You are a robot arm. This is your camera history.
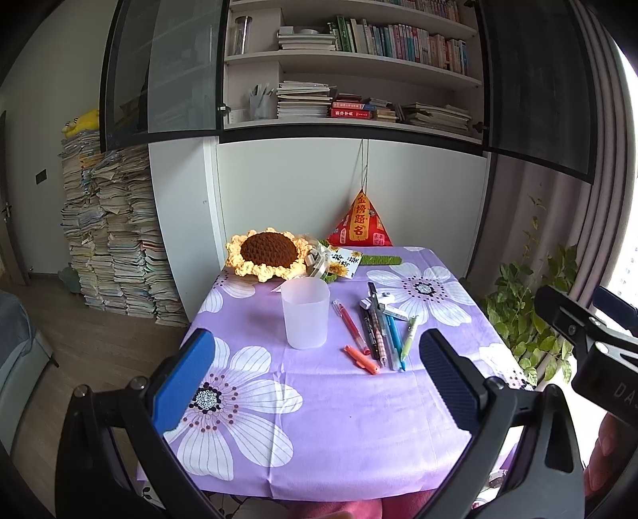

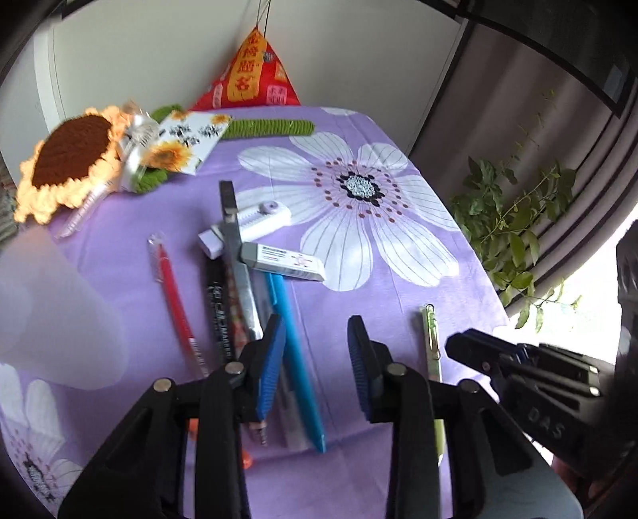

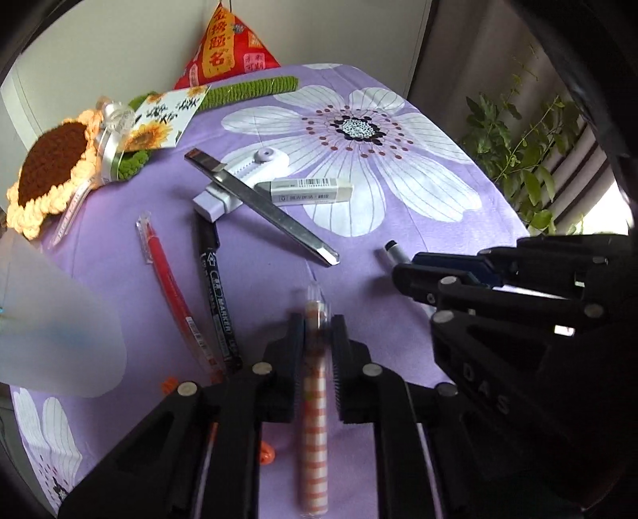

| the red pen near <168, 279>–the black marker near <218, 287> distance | 3.6cm |
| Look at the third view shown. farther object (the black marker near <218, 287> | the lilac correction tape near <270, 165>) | the lilac correction tape |
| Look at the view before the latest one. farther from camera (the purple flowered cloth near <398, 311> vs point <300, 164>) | point <300, 164> |
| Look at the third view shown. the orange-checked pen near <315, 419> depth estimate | 9.9cm |
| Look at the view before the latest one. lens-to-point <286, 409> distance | 13.0cm |
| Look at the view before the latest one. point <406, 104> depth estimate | 60.4cm |
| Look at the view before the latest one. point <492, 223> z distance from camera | 42.5cm |
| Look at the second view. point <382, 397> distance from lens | 6.8cm |
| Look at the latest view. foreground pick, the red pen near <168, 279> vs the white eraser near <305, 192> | the red pen |
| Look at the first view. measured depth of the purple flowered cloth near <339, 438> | 23.8cm |
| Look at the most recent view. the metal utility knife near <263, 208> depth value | 14.1cm |
